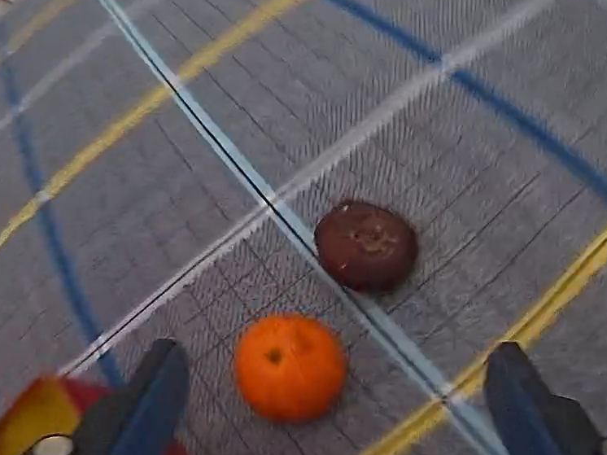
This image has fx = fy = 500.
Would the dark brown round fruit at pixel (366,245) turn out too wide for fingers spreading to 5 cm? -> No
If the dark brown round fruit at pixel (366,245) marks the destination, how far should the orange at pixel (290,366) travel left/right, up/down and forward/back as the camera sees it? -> 2.6 cm to the right, 3.9 cm up and 1.6 cm forward
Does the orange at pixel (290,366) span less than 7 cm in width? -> Yes
